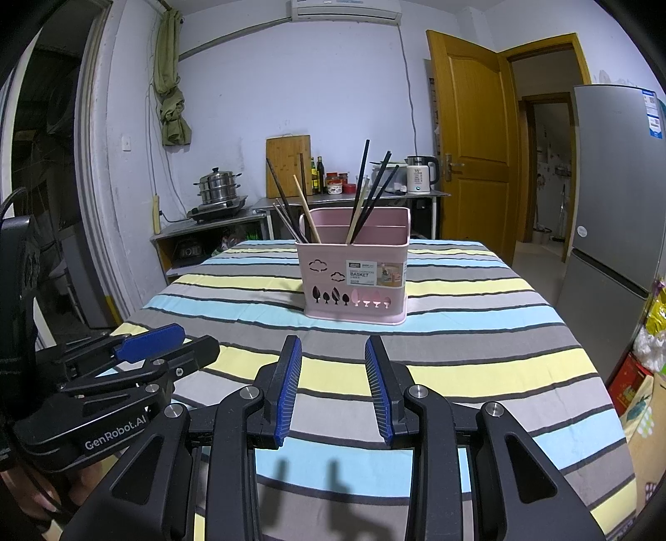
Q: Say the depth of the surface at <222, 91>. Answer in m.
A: 1.36 meters
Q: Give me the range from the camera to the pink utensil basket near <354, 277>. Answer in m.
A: 0.33 meters
